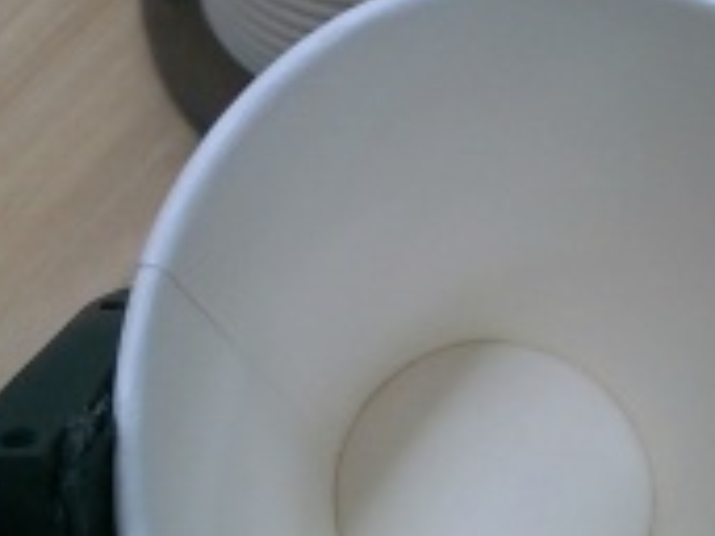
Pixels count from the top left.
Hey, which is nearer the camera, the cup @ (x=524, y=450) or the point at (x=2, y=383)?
That's the cup @ (x=524, y=450).
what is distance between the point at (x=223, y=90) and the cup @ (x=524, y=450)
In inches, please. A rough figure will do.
It's about 4 in.
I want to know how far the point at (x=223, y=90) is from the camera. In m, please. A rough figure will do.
Roughly 0.21 m from the viewpoint.
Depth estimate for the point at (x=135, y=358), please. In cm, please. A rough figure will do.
It's roughly 7 cm from the lens.
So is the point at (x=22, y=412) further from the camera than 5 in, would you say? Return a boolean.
false
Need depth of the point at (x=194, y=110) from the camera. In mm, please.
Estimated at 208 mm.
